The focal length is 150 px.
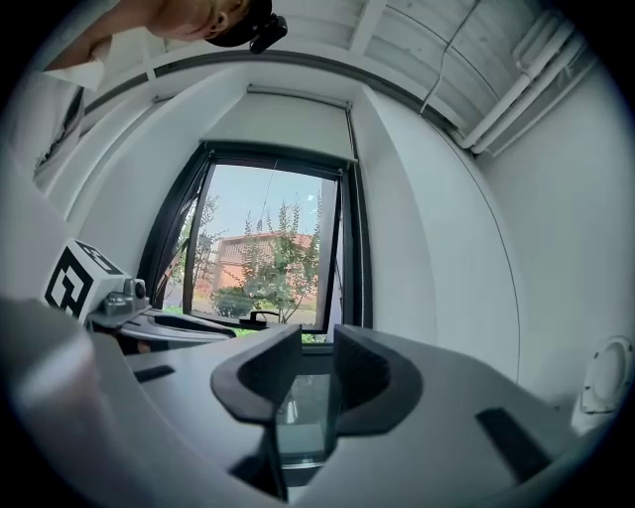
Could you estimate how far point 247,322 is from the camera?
0.58 m

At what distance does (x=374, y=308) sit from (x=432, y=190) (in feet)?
1.26

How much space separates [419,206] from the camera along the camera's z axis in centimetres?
30.0

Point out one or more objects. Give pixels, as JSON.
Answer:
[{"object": "window", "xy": [268, 248]}, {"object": "pale band", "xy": [294, 121]}]

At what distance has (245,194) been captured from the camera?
0.66 metres

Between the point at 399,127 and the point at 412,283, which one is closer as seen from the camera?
the point at 412,283

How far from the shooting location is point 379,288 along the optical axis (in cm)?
42.0

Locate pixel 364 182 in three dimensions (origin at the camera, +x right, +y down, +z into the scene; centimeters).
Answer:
(19.8, -29.4, 58.6)

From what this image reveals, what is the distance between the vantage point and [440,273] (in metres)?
0.25

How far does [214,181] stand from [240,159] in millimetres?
180

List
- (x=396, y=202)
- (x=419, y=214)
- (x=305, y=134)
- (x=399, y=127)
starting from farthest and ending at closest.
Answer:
(x=305, y=134) > (x=399, y=127) > (x=396, y=202) > (x=419, y=214)

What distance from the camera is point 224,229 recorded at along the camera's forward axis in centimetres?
61.7

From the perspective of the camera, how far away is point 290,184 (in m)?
0.71

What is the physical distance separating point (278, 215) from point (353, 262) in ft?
1.34

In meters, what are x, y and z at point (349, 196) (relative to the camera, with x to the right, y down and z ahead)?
(0.134, -0.230, 0.601)

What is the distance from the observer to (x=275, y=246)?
0.66 m

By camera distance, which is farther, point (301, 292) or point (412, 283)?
point (301, 292)

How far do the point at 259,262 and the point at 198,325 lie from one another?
1.731ft
